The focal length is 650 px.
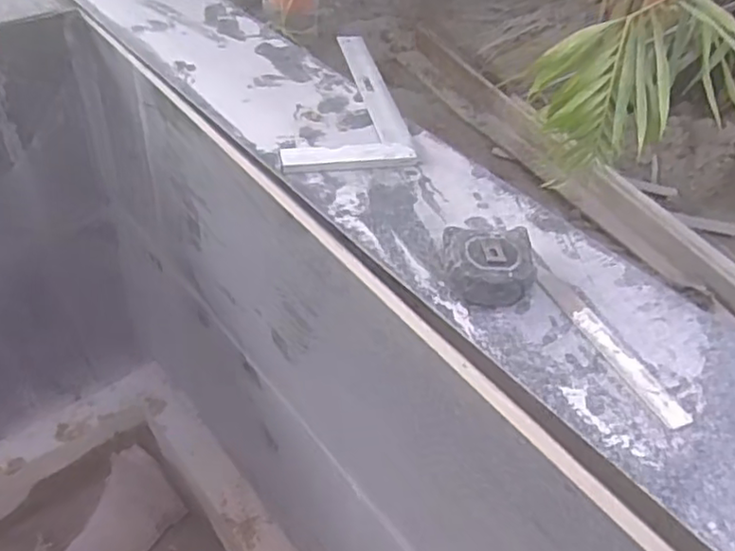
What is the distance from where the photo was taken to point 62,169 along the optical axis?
1217 millimetres

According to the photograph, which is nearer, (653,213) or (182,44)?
(653,213)

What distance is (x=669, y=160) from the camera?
0.990 metres

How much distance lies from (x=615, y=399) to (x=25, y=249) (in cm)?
120.4

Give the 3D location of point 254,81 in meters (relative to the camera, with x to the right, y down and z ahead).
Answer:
(-0.158, -0.270, 0.906)

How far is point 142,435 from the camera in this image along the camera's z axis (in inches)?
66.03

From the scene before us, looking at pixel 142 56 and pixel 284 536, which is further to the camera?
pixel 284 536

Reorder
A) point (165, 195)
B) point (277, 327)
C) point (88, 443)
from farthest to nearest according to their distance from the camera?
point (88, 443) > point (165, 195) > point (277, 327)

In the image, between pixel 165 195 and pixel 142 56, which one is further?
pixel 165 195

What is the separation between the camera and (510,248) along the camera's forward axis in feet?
2.040

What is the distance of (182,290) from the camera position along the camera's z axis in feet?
4.106

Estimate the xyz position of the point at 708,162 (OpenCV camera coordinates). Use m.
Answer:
(0.497, -0.165, 0.979)

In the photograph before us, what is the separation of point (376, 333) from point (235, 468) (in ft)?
2.970

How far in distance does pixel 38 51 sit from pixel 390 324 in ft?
2.656

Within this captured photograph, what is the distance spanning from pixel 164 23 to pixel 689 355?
87.8 cm

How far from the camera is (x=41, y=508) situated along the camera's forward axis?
1.569 metres

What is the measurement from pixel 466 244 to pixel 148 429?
1.318 m

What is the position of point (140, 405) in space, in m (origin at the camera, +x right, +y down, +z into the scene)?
(-0.580, 0.333, 1.650)

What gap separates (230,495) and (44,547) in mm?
508

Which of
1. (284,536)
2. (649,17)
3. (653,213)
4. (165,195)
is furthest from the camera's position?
(284,536)

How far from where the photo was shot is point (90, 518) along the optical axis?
1637 mm

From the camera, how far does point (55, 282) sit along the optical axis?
4.615 feet

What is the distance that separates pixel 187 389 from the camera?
1.624 meters
